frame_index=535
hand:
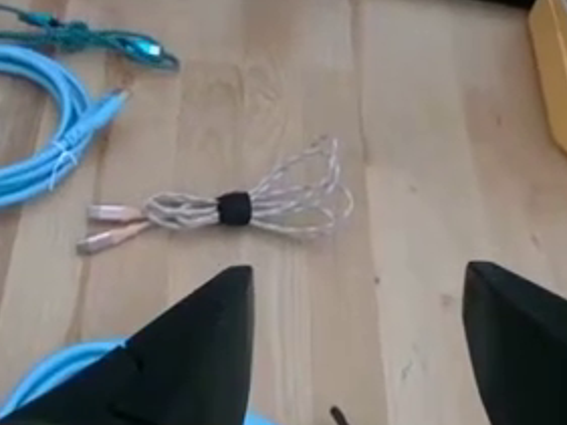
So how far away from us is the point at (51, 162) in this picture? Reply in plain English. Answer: Measured from the camera, the point at (51, 162) is 413 mm away.
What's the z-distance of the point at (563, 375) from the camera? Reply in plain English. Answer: The camera sees the point at (563, 375) at a depth of 74 mm.
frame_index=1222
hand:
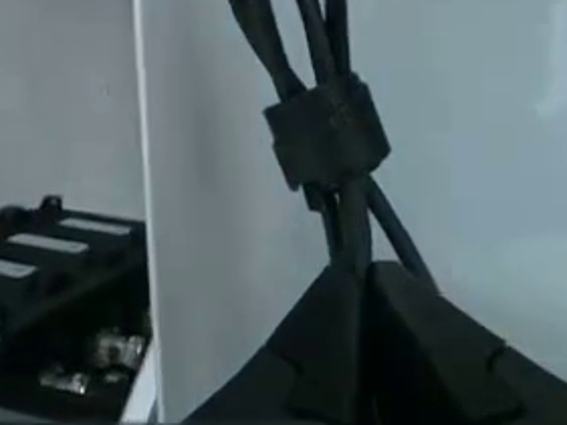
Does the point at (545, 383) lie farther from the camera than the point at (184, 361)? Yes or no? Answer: no
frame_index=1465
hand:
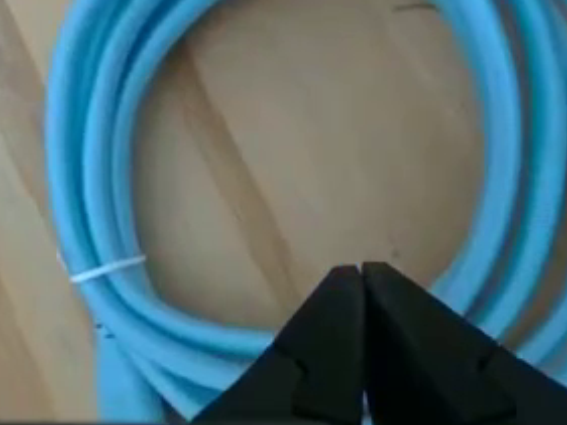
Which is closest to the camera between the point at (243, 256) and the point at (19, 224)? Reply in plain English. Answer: Checking the point at (243, 256) against the point at (19, 224), the one with less depth is the point at (243, 256).
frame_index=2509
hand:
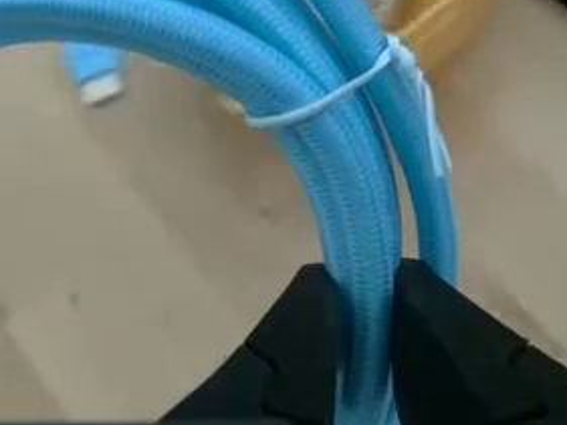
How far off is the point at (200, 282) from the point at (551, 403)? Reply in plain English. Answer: The real-world distance between the point at (551, 403) and the point at (200, 282) is approximately 258 mm.
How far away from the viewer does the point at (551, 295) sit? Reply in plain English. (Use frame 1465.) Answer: The depth of the point at (551, 295) is 132 mm.
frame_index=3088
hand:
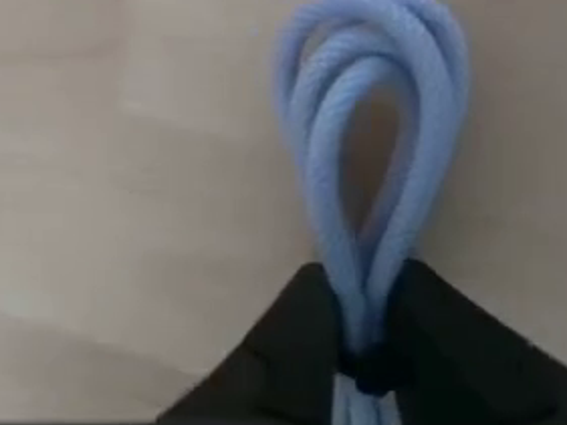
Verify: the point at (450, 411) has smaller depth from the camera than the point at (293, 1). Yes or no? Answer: yes
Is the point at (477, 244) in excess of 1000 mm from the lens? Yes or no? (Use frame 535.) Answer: no
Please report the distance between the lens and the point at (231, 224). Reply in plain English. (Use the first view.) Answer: From the lens, the point at (231, 224) is about 443 mm away.
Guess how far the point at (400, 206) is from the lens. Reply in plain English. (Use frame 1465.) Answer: The point at (400, 206) sits 146 mm from the camera.
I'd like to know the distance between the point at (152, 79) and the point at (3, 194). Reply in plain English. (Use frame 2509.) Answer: The distance of the point at (152, 79) from the point at (3, 194) is about 100 mm.
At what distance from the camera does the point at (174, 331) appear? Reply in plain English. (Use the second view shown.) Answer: The distance between the lens and the point at (174, 331) is 115 mm.
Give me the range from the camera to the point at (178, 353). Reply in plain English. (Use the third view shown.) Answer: From the lens, the point at (178, 353) is about 156 mm away.
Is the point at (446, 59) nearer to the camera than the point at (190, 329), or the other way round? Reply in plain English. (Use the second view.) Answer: Weighing the point at (190, 329) against the point at (446, 59) for camera distance, the nearer is the point at (190, 329).
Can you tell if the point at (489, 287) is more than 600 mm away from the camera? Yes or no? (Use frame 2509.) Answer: no
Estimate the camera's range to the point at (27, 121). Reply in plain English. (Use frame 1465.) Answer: Looking through the camera, the point at (27, 121) is about 194 mm away.
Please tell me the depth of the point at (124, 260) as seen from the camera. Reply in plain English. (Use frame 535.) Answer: The z-distance from the camera to the point at (124, 260) is 415 mm.
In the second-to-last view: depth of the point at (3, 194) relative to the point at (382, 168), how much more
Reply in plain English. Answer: The range offset of the point at (3, 194) beyond the point at (382, 168) is 249 mm.
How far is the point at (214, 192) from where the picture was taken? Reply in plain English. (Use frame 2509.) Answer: The depth of the point at (214, 192) is 319 mm.
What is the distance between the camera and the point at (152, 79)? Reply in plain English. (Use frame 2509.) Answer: From the lens, the point at (152, 79) is about 341 mm away.
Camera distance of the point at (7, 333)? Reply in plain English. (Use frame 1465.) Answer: The point at (7, 333) appears at a camera distance of 205 mm.
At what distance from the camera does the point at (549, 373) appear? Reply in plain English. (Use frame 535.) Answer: The image puts the point at (549, 373) at a depth of 77 mm.
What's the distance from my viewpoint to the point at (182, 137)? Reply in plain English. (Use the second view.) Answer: Relative to the camera, the point at (182, 137) sits at a depth of 117 mm.
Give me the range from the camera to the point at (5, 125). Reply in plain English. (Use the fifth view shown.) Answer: The camera sees the point at (5, 125) at a depth of 111 mm.
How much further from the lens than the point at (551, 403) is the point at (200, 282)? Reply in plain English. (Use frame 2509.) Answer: Seen from the camera, the point at (200, 282) lies further off than the point at (551, 403) by about 249 mm.
